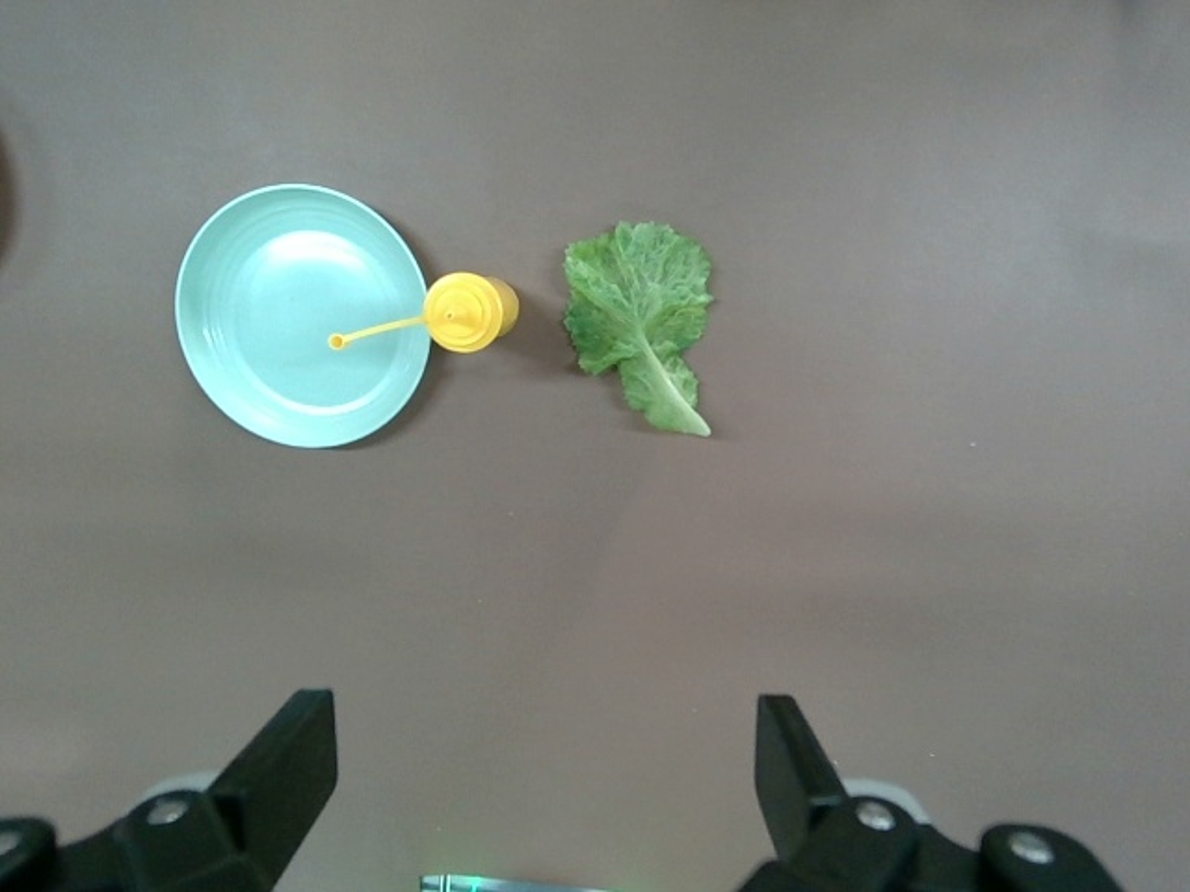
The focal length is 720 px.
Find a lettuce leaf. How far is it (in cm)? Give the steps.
Location: (638, 277)
Opposite edges: (636, 408), (638, 223)
Apparent span = √((638 - 636)² + (408 - 223)²) = 185 px
Real span ≈ 14.1 cm
Depth = focal length · real span / apparent span = 720 · 14.1 / 185 = 54.9 cm
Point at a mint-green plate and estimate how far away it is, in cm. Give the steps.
Location: (294, 264)
Opposite edges: (292, 184), (311, 447)
Apparent span = √((311 - 292)² + (447 - 184)²) = 264 px
Real span ≈ 20.1 cm
Depth = focal length · real span / apparent span = 720 · 20.1 / 264 = 54.8 cm
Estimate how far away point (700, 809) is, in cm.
64.7
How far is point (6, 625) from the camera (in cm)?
63.1
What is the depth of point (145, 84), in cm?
54.2
